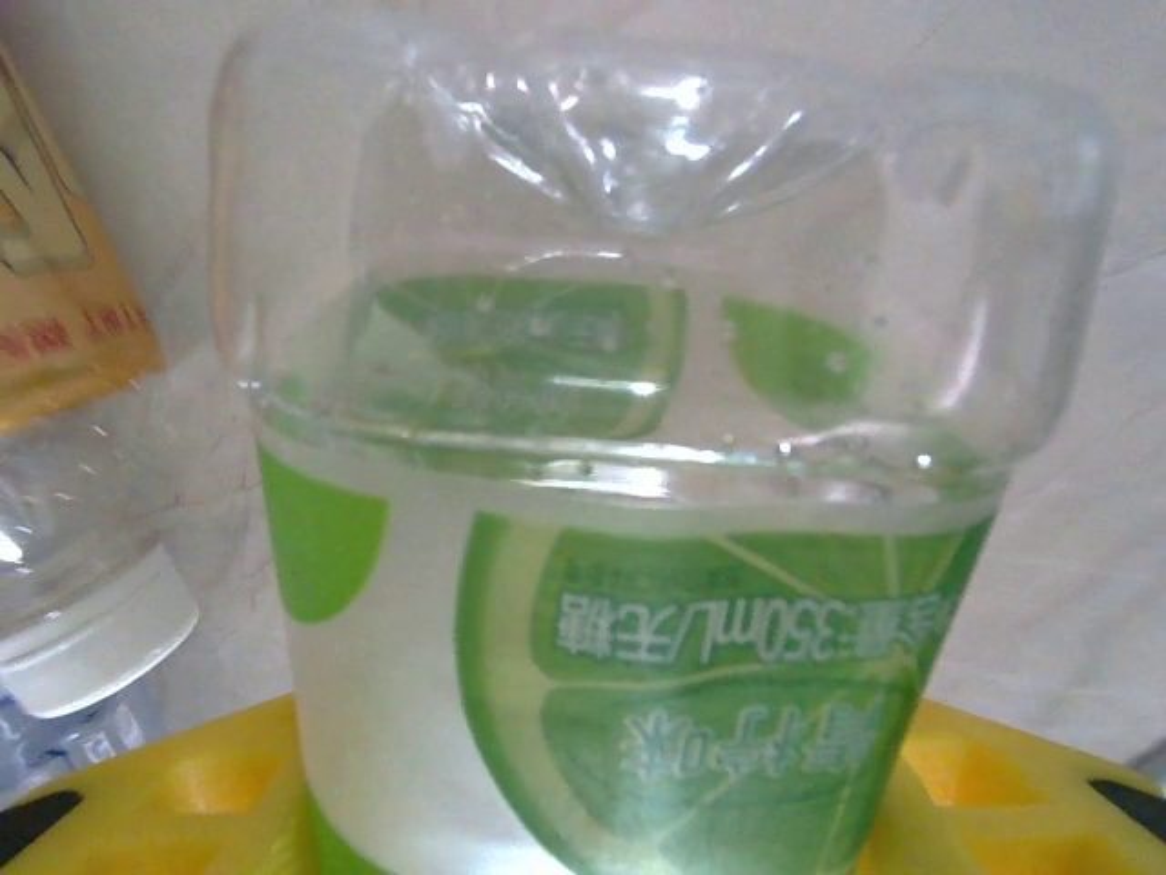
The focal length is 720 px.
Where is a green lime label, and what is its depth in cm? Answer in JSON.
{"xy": [689, 706], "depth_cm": 5.1}
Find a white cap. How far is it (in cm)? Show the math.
Pixel: (86, 651)
Opposite edges: (74, 603), (124, 685)
Size in pixels = √((124 - 74)² + (685 - 603)²) = 96 px
Actual size ≈ 1.6 cm
Depth = focal length × actual size / size in pixels = 720 × 1.6 / 96 = 12.0 cm
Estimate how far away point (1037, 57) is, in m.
0.140
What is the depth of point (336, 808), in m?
0.060
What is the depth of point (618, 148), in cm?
13.6
